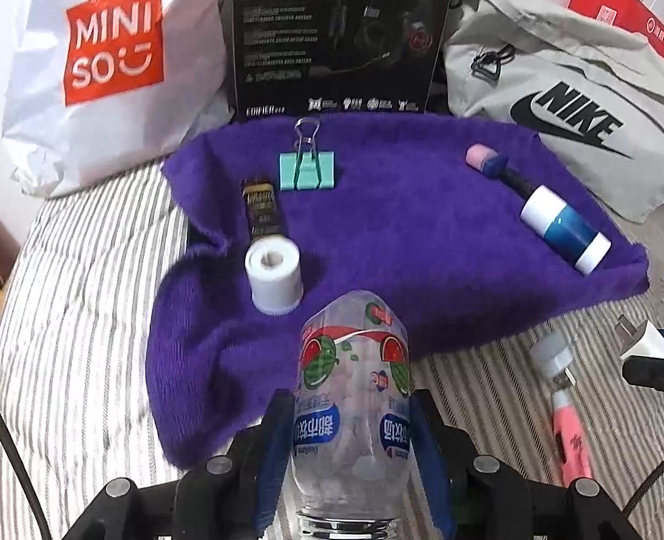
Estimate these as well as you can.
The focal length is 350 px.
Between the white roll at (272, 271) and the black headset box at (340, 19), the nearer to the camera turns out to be the white roll.
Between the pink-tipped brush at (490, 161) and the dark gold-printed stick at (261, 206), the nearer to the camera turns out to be the dark gold-printed stick.
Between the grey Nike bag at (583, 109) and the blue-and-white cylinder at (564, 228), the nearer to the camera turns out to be the blue-and-white cylinder.
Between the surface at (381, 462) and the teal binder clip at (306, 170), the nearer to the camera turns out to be the surface at (381, 462).
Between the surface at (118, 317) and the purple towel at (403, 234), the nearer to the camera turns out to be the surface at (118, 317).
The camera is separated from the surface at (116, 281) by 21.3 centimeters.
